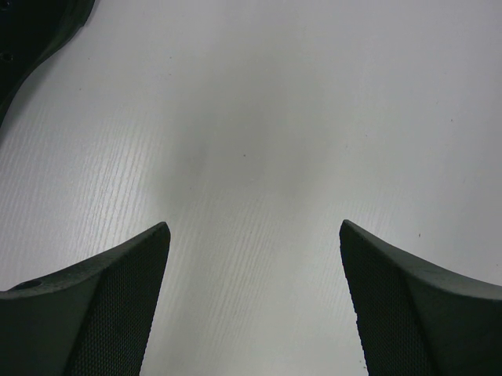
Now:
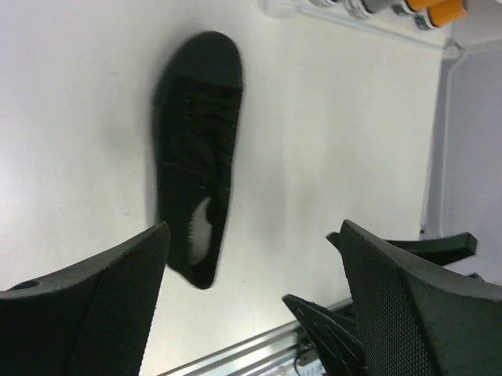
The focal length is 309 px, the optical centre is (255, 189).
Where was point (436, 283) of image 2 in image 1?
on the gripper
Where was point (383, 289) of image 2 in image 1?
on the gripper
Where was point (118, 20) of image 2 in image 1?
[459, 80]
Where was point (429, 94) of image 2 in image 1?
out of view
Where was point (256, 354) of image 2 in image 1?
out of view
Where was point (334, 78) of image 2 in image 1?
out of view
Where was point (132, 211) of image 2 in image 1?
[417, 231]
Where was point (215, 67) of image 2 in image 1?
out of view
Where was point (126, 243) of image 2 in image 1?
on the gripper
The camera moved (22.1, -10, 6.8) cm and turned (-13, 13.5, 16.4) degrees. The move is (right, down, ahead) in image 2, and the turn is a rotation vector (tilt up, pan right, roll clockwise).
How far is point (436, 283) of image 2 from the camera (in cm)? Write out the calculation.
In image 1: it moves with the camera, so can't triangulate
Depth ≈ 7.3 cm
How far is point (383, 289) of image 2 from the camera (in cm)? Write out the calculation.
In image 1: it moves with the camera, so can't triangulate
Depth ≈ 9.5 cm
